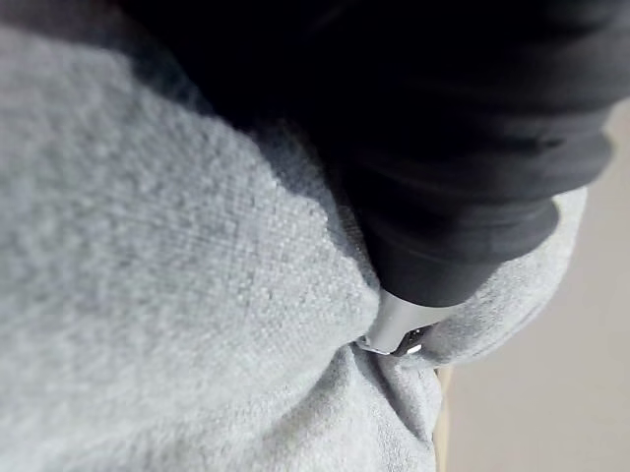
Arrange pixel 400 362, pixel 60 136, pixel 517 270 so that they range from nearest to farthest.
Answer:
pixel 60 136, pixel 517 270, pixel 400 362

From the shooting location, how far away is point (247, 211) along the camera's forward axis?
0.057 meters

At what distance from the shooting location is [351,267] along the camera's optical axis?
6.9 centimetres

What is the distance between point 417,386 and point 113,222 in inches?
4.63

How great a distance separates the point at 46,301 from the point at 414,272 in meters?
0.067

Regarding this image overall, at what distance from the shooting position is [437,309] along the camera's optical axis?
3.14 inches

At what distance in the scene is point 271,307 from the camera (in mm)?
61

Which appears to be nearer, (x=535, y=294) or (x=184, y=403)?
(x=184, y=403)

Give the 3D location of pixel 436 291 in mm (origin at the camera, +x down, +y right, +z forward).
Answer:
(12, 28, 74)

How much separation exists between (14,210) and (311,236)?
4.6cm

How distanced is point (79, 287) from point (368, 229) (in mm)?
53

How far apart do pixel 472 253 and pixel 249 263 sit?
1.91 inches

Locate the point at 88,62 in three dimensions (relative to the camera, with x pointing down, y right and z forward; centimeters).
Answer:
(-2.5, -3.3, 4.1)

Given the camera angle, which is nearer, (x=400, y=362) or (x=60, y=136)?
(x=60, y=136)

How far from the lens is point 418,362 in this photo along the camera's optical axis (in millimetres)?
107

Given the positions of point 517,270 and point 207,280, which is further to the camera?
point 517,270

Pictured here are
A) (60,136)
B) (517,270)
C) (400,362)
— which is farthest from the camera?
(400,362)

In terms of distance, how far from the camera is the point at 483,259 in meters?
0.069

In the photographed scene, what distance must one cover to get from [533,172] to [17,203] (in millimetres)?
81

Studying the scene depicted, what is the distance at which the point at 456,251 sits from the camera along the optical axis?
65mm

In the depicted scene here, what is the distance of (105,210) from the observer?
0.045m

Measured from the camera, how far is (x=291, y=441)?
71mm

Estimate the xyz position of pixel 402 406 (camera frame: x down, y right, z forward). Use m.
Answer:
(0.062, 0.031, 0.115)
